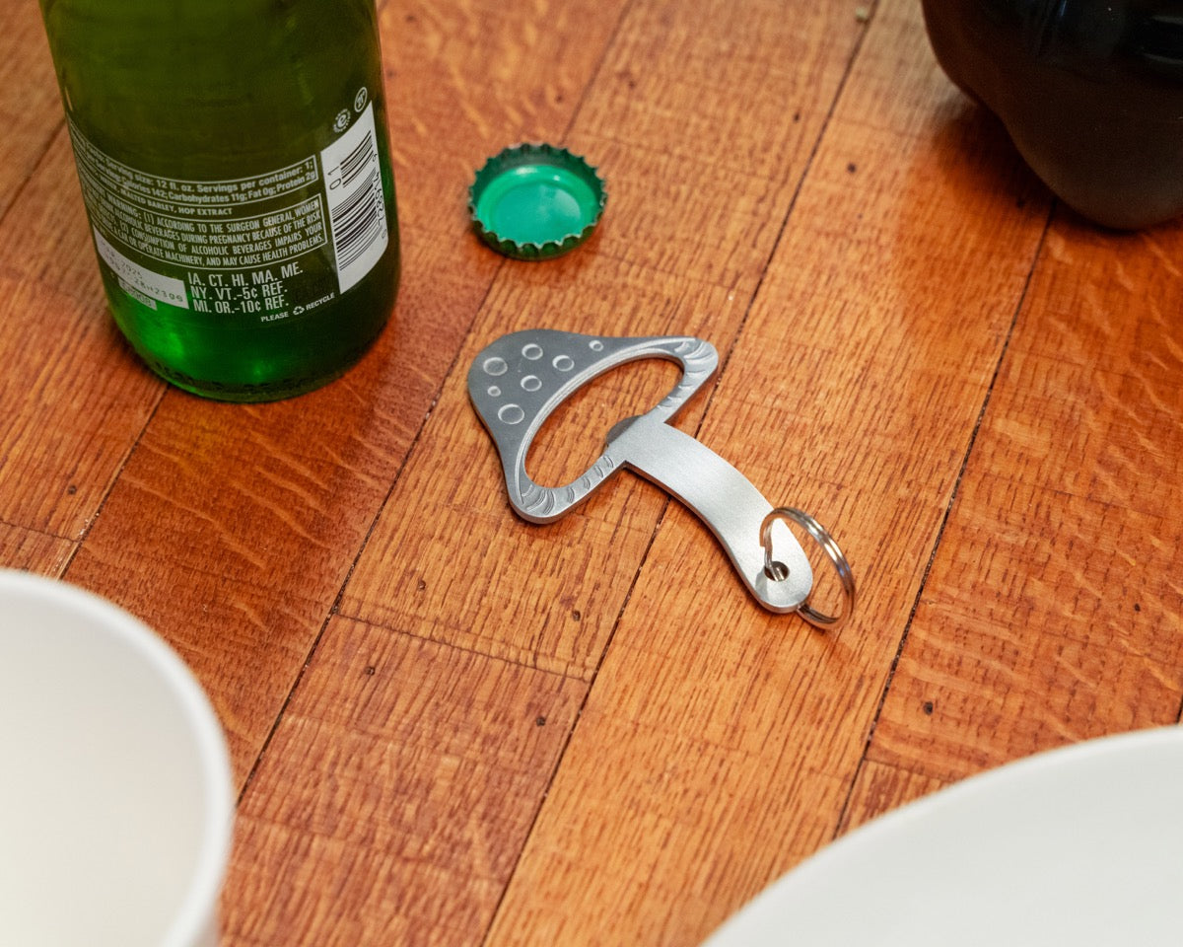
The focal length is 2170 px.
**How far is the metal key ring from me, looking through this camera, in centimetres? Digits only.**
40.5

**Depth of the mushroom keychain bottle opener at x=650, y=454 from the viewer, in centimetres? Digits only.**
43.5

**1 centimeter of clearance, enough for the green bottle cap at x=536, y=201?**
no

**How much length does the metal key ring have, in centimetres? Digits only.**
2.5

**Measure the mushroom keychain bottle opener at x=650, y=454 for me, longest side. Answer in centimetres. Digits only.**
8.9

